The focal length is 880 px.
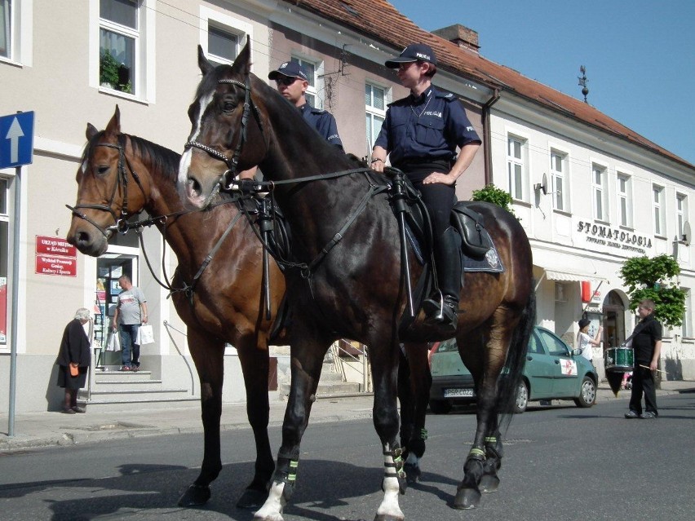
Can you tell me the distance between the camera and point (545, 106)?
30.9m

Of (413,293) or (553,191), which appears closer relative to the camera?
(413,293)

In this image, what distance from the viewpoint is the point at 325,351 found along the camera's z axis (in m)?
5.20

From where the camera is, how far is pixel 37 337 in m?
15.7

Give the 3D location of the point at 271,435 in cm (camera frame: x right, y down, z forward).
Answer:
(-106, 244, 1224)

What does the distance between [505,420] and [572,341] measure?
82.0ft

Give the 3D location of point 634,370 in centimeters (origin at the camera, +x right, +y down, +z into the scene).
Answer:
(491, 188, 1506)

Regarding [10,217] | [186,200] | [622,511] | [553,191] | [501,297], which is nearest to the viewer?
[186,200]

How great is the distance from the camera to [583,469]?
288 inches

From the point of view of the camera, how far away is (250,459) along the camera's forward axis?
27.9ft

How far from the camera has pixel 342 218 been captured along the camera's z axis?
5164 millimetres

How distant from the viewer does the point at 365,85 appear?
24188mm

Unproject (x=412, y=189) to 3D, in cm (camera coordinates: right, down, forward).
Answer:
(42, -46, 566)

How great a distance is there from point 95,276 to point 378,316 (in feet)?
41.9

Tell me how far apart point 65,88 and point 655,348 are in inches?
463

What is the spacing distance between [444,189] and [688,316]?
35.8m

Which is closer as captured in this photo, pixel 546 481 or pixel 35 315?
pixel 546 481

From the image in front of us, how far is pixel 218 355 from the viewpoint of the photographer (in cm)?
622

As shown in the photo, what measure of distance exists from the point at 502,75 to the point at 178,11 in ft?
59.3

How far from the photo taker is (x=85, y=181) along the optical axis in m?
6.27

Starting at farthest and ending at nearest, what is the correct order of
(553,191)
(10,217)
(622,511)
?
1. (553,191)
2. (10,217)
3. (622,511)

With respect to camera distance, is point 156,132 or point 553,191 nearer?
point 156,132

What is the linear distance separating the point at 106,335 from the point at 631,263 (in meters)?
17.8
